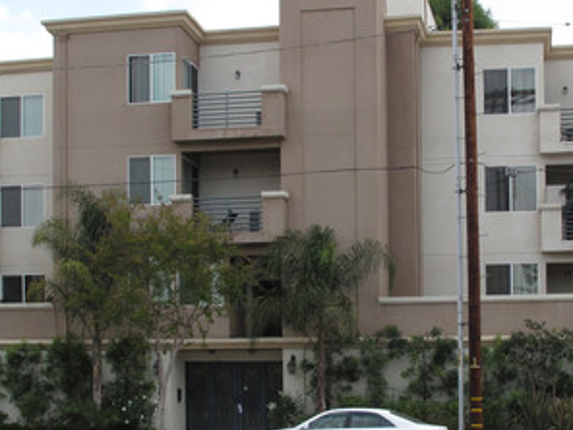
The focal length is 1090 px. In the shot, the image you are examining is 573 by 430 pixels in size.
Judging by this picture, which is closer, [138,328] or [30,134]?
[138,328]

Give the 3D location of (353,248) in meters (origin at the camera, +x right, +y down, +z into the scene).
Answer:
(1.77, 0.90, 28.92)

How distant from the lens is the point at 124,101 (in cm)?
3231

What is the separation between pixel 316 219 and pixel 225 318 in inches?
145

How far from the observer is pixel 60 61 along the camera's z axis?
32.9 metres

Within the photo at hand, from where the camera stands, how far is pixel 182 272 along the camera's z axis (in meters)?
25.5

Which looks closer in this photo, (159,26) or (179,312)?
(179,312)

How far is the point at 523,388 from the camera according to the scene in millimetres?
27557

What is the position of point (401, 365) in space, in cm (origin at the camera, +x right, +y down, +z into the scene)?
(305, 397, 2878)

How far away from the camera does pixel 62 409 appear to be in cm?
3053

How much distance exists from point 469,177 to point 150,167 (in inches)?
459

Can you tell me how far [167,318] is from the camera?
26.5m

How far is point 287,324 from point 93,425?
610 cm

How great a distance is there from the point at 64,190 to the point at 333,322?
8965 millimetres

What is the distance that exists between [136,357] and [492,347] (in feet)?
31.9

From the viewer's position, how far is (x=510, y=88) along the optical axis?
31.7m

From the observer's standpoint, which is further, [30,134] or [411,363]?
[30,134]

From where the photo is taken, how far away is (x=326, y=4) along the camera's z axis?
30.7m

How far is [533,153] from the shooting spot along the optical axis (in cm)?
3124

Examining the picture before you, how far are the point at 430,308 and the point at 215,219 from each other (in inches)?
281

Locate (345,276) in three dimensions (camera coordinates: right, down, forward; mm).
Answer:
(1544, 1591, 28479)
